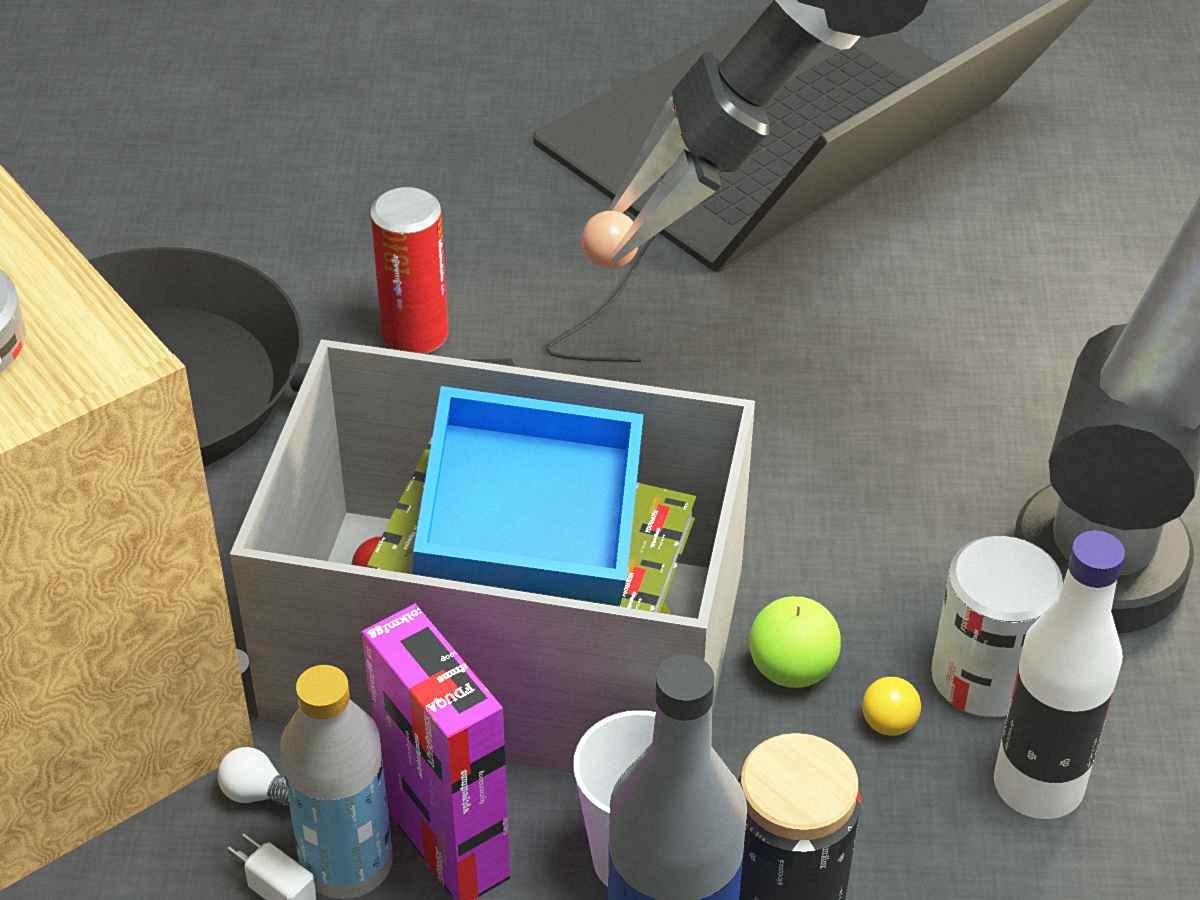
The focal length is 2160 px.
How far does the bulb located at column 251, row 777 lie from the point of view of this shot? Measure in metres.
1.39
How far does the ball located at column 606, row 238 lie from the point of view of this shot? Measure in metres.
1.48
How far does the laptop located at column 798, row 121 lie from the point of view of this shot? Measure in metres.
1.91
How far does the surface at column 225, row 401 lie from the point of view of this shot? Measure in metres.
1.67
